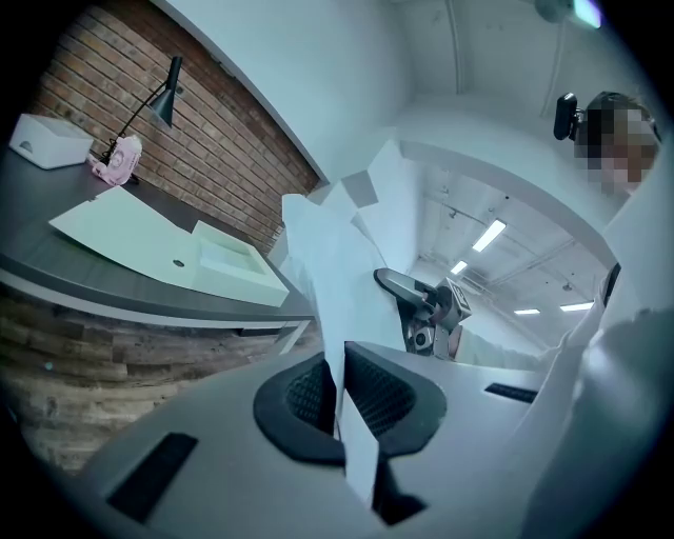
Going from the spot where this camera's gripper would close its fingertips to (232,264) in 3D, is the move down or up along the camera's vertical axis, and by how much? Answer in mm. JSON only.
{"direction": "up", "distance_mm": 61}

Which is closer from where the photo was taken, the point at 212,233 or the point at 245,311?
the point at 245,311

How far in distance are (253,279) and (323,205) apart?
3.070 feet

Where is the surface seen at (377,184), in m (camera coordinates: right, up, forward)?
(0.323, 0.684, 1.217)

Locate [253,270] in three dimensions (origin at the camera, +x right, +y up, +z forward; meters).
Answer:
(-0.287, -0.010, 0.501)

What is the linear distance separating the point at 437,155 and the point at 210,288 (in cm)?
161.9

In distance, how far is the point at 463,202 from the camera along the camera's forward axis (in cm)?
241.0

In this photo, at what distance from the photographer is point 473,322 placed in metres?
4.313

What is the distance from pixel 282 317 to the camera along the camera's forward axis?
0.422 m

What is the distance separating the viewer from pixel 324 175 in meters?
1.071

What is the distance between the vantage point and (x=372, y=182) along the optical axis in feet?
3.766

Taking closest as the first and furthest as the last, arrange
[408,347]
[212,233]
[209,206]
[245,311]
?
[408,347] < [245,311] < [212,233] < [209,206]

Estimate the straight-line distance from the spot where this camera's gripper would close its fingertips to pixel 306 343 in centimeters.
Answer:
195.1

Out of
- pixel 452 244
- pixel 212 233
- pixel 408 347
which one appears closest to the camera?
pixel 408 347

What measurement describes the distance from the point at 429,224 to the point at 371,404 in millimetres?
4621

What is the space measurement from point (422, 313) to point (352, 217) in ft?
4.444

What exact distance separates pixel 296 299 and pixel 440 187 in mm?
3223

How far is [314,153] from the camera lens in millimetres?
905

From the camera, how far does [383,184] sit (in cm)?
128.7

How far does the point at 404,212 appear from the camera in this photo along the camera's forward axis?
2.548m

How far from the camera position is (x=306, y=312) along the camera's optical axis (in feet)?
1.778

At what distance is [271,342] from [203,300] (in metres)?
1.300

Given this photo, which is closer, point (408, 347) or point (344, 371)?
point (344, 371)

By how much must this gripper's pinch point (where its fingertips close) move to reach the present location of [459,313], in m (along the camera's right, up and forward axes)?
(0.177, -0.017, 0.095)

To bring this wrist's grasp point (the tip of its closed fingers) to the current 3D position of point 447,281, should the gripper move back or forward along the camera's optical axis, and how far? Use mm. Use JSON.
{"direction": "forward", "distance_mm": 128}

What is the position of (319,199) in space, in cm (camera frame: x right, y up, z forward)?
(-14.2, 51.0, 114.3)

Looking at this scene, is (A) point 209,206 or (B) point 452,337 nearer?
(B) point 452,337
